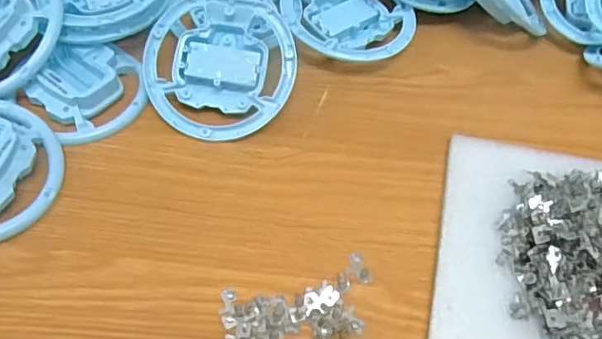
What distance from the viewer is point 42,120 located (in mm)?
373

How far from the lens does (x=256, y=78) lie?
0.393 m

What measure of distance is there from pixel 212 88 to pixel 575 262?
256 millimetres

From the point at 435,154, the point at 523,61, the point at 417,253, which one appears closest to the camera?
the point at 417,253

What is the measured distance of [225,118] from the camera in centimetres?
39.3

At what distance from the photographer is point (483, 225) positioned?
34.6 cm

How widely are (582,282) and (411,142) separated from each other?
138 mm

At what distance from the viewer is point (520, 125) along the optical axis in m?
0.416

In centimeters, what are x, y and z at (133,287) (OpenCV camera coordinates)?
(-9.7, 6.7, 31.5)

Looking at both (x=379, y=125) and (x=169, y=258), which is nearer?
(x=169, y=258)

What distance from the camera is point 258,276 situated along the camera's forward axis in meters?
0.328

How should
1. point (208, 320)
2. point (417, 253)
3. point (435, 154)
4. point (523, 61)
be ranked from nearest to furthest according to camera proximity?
point (208, 320), point (417, 253), point (435, 154), point (523, 61)

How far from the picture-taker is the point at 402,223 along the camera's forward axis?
1.168 feet

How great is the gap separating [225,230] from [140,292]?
0.063 m

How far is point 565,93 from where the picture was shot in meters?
0.445

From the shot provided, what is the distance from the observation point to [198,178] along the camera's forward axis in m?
0.367

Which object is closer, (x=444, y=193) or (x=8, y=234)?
(x=8, y=234)

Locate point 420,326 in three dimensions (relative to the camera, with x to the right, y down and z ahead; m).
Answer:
(0.066, 0.087, 0.313)

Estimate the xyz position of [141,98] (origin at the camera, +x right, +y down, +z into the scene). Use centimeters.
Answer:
(-11.5, -5.1, 39.7)

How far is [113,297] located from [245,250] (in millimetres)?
81

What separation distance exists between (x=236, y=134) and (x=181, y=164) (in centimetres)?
4.4

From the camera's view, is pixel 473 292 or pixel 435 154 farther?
pixel 435 154

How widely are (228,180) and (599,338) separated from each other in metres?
0.232
